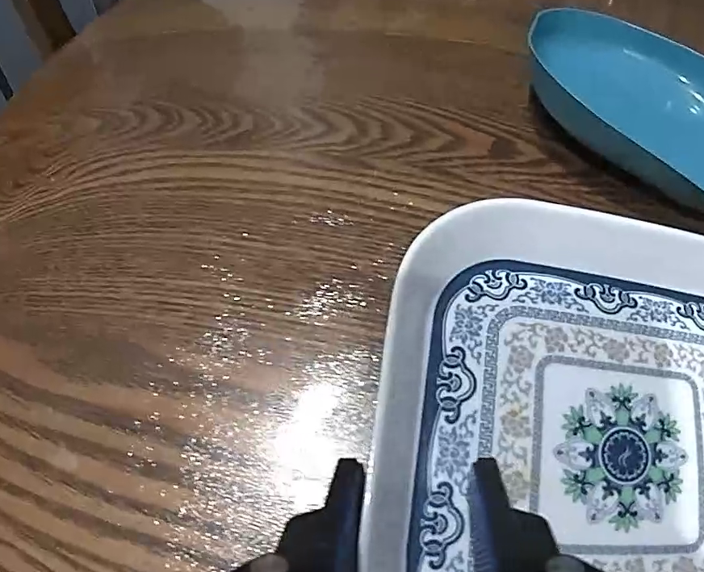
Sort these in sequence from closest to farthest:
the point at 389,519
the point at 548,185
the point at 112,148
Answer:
the point at 389,519 < the point at 548,185 < the point at 112,148

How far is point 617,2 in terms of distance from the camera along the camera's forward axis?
0.945 ft

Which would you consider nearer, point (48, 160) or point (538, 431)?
point (538, 431)

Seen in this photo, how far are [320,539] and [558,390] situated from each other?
8.6cm

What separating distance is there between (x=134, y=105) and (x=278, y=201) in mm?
115

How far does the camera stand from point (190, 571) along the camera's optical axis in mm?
114

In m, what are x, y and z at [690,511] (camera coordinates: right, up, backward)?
(0.100, -0.065, -0.110)

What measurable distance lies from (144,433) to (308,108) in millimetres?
148

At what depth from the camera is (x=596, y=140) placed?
0.17 m

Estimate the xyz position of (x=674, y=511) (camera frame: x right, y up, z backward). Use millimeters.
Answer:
(94, -65, -111)

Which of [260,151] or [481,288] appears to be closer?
[481,288]

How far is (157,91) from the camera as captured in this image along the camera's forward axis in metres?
0.23

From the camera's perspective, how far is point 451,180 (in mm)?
183

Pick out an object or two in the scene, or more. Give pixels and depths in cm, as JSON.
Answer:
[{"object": "round wooden table", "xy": [115, 242], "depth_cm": 17.6}]

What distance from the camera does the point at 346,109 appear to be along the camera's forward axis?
209 mm

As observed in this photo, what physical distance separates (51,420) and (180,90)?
16.6 cm

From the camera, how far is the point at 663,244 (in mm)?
145

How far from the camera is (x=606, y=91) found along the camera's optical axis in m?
0.21
